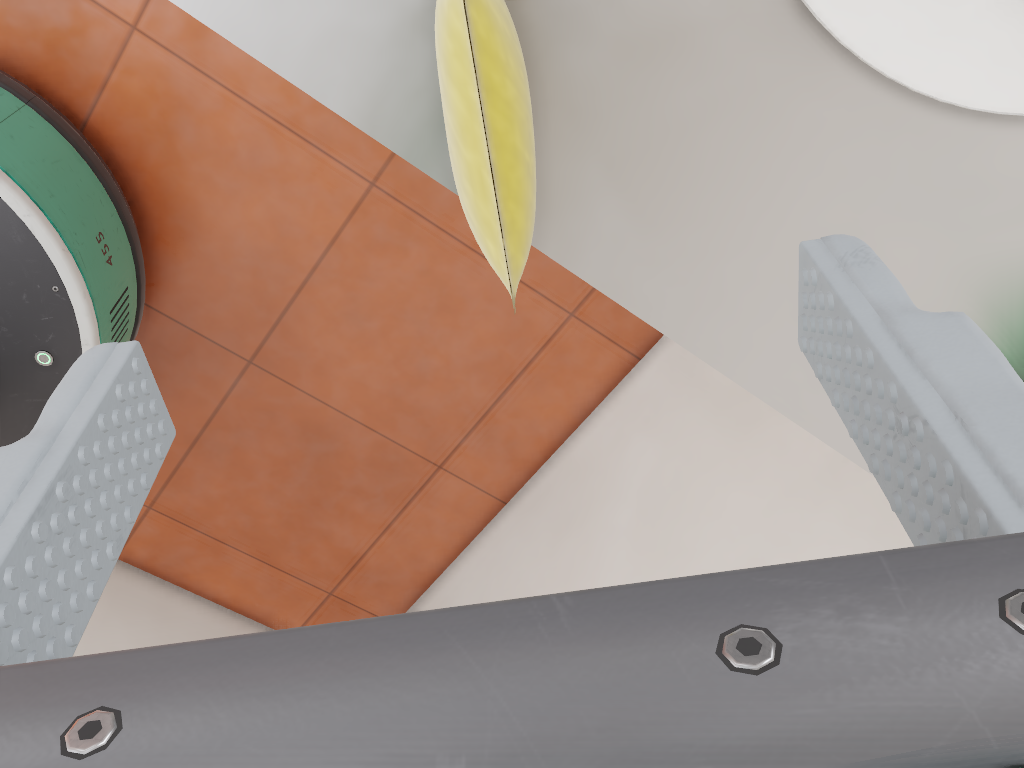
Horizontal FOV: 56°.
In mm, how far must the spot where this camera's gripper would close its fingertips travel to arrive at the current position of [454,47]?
148

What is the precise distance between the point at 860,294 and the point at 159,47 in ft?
4.224

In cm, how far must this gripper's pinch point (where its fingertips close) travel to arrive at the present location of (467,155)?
15.0

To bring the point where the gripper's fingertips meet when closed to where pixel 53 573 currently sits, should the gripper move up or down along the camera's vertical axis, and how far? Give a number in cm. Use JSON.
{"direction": "down", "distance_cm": 3.2}

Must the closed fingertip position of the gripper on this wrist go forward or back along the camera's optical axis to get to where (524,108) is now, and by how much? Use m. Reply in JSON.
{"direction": "forward", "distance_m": 0.136}

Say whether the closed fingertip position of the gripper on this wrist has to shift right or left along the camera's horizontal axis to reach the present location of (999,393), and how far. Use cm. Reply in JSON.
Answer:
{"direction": "right", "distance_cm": 6.4}

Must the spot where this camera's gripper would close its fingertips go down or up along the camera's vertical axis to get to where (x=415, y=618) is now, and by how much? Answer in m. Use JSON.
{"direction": "down", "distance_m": 0.027}

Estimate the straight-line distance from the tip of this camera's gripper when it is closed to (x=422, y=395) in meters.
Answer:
1.387

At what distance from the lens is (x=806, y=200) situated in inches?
14.60

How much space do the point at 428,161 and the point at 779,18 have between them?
134 millimetres

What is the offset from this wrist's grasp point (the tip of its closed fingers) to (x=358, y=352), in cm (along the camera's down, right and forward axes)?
(-4.2, -23.3, 133.3)

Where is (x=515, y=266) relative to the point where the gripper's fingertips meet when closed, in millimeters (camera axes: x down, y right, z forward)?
(-31, 8, 152)

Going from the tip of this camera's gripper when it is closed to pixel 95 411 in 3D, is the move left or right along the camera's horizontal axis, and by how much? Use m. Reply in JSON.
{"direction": "left", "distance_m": 0.056}

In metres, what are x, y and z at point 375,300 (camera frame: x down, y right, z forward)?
(-0.126, -0.207, 1.450)

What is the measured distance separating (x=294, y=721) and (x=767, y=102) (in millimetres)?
325

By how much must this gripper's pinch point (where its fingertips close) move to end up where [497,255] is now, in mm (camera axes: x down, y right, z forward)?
(-35, 2, 150)

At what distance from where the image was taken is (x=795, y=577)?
76 mm

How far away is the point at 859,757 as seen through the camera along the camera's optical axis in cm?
6.2

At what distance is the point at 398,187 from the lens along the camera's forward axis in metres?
1.355

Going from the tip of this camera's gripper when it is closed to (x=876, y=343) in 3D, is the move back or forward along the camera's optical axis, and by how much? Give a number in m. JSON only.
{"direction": "back", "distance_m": 0.038}
